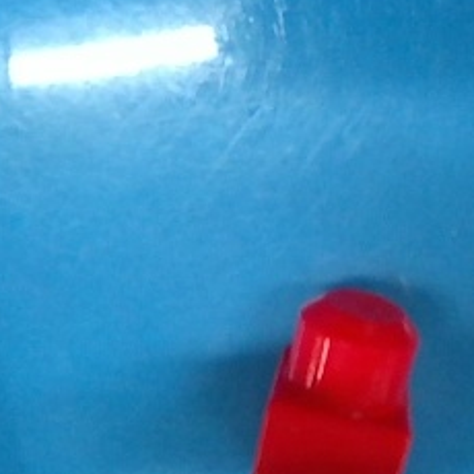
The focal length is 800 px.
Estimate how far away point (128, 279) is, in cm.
18.7
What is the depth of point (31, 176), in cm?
17.9
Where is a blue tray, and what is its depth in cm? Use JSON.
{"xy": [81, 73], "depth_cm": 17.2}
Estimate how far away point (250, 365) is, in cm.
19.3
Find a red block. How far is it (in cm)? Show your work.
Location: (332, 450)
Edge pixels: (266, 412), (410, 444)
Span in the image = sqrt((410 - 266)^2 + (444 - 412)^2) = 148 px
Actual span: about 3.0 cm
Depth = focal length * actual span / span in the image = 800 * 3.0 / 148 = 16.2 cm
